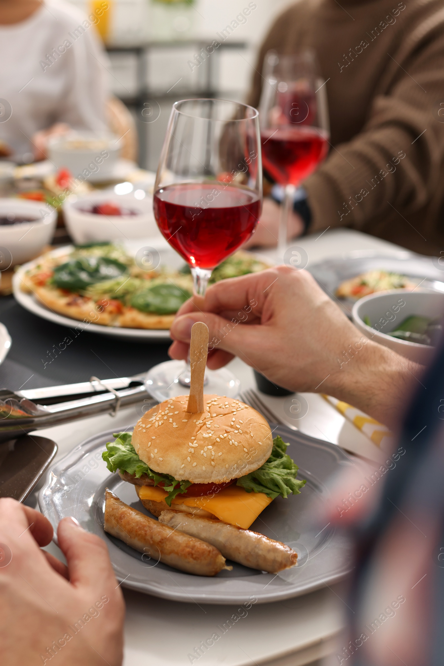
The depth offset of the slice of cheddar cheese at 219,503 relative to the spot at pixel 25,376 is -9.8 inches.
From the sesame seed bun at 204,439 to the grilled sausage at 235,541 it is 3.2 inches.
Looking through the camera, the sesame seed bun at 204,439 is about 25.7 inches away.
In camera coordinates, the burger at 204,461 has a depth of 25.1 inches.
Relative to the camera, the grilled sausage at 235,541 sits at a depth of 24.0 inches.
